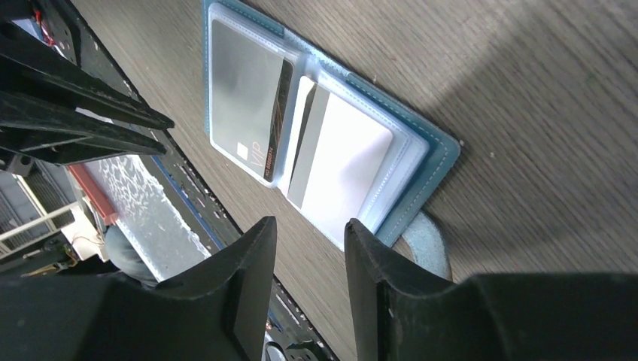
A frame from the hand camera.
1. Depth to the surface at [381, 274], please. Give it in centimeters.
8.1cm
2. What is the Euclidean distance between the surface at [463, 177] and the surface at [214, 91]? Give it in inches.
5.7in
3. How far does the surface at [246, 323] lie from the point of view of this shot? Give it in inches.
3.2in
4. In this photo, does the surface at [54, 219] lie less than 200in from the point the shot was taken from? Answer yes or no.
yes
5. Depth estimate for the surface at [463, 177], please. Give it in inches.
5.2in
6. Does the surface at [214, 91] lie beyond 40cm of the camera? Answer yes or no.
no
